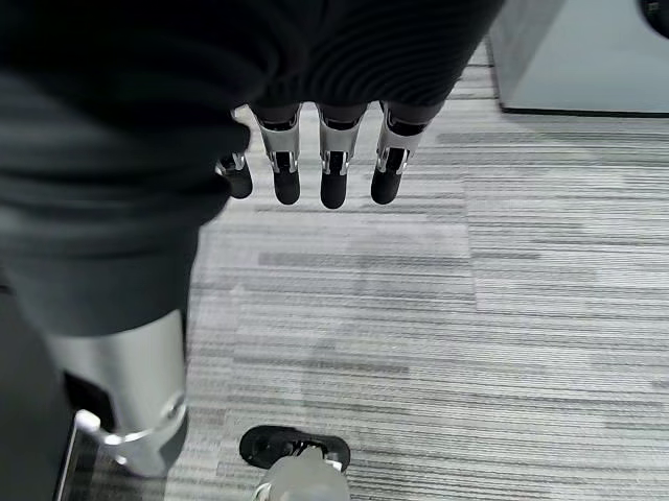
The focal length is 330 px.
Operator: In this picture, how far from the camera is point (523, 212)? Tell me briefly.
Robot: 67.4 cm or so.
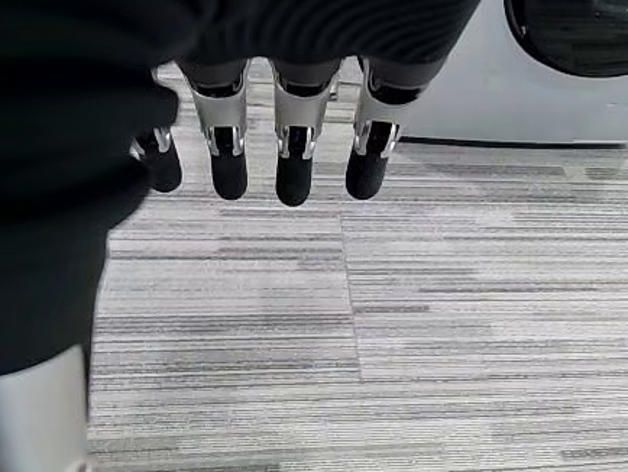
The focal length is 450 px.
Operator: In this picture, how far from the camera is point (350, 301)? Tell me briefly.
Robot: 72.9 cm or so.
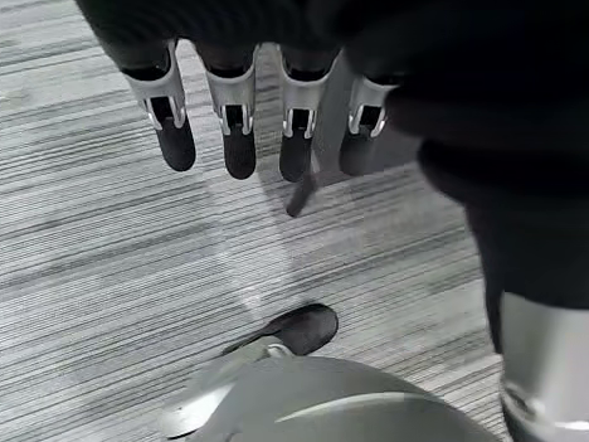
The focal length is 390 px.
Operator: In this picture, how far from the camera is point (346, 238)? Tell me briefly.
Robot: 66.3 cm or so.
